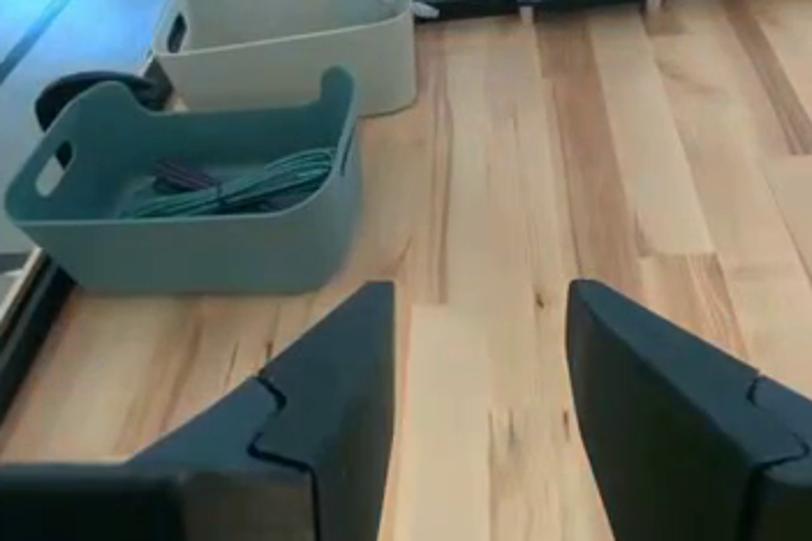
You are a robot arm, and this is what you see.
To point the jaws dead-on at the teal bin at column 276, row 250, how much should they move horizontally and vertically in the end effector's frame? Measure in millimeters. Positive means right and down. [-91, 122]
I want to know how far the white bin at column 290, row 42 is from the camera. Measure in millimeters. 520
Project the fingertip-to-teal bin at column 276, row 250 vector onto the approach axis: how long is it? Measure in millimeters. 292
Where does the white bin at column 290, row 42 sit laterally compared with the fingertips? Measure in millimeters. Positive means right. -100
